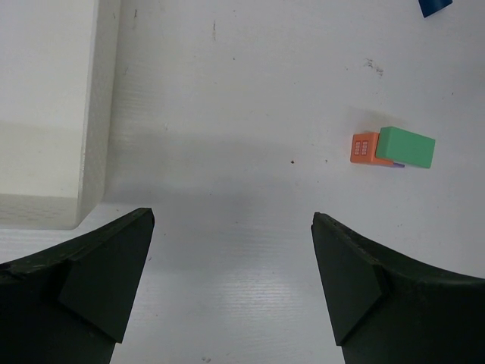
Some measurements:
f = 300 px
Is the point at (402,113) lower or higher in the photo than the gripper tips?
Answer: The point at (402,113) is higher in the photo.
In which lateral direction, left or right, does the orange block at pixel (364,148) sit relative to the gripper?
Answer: The answer is right.
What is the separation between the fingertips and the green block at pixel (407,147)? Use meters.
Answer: 0.213 meters in a straight line.
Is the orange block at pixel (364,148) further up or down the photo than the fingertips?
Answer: In the photo, the orange block at pixel (364,148) appears further up.
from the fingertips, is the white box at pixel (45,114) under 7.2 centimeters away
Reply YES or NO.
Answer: NO.
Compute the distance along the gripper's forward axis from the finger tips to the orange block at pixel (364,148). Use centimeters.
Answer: Something like 13.3 centimeters.
